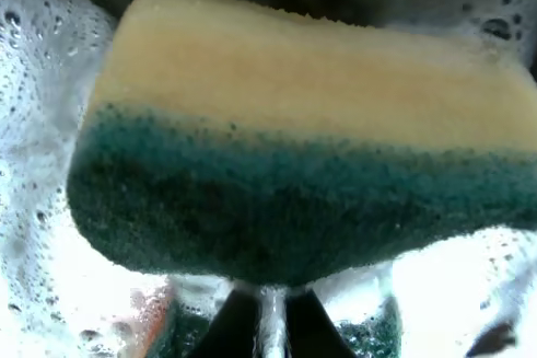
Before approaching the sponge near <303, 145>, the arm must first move 0.6cm right and 4.9cm up.
